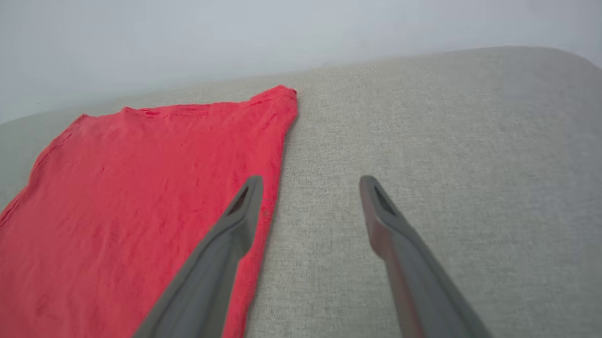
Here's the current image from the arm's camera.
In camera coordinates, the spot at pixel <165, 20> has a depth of 17.4 inches.
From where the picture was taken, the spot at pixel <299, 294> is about 6.7 inches away.
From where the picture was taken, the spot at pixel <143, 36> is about 18.4 inches away.
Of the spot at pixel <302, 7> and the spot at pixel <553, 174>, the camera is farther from the spot at pixel <302, 7>.
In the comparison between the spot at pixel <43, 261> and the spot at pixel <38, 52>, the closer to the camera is the spot at pixel <43, 261>.
